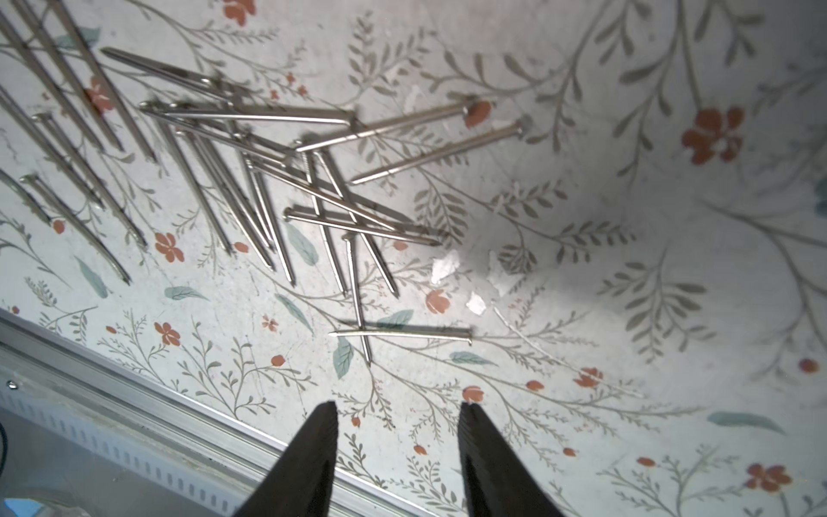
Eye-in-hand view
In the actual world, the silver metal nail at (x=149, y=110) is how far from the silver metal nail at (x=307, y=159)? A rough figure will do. 3 inches.
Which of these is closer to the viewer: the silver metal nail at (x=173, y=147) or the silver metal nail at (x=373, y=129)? The silver metal nail at (x=373, y=129).
